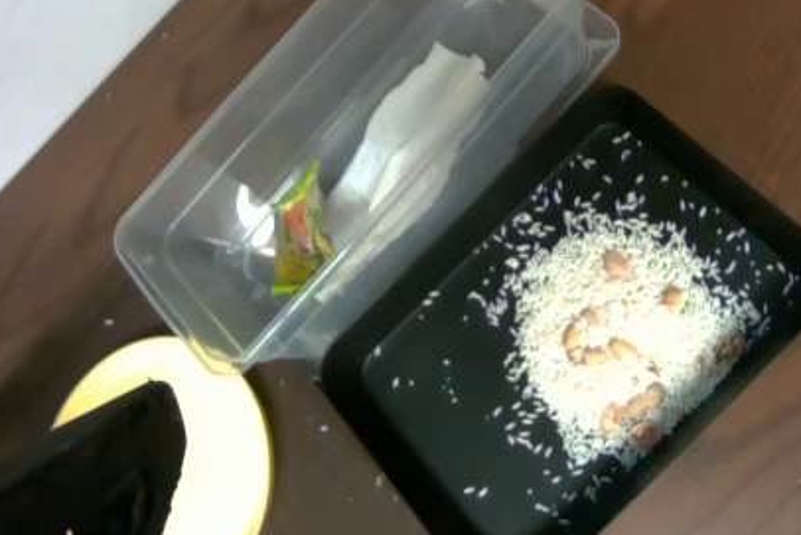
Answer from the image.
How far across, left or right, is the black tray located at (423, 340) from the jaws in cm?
Left by 4.6 cm.
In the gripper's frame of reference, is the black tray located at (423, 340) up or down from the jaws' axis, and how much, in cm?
Down by 18.8 cm.
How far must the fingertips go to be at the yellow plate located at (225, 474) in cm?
Around 41.4 cm.
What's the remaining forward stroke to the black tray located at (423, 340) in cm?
Around 28.2 cm.
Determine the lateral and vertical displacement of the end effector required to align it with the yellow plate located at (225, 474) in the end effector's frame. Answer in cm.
Left by 18.3 cm, then down by 27.7 cm.
